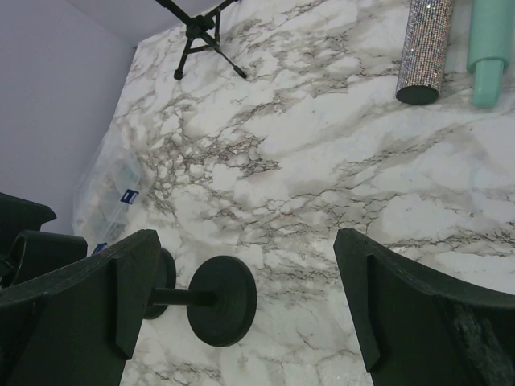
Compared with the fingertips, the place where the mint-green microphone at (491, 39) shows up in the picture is higher.
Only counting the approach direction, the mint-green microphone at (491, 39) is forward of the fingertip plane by 19 cm.
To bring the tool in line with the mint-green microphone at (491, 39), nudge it right.
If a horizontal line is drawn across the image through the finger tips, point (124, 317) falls below it.
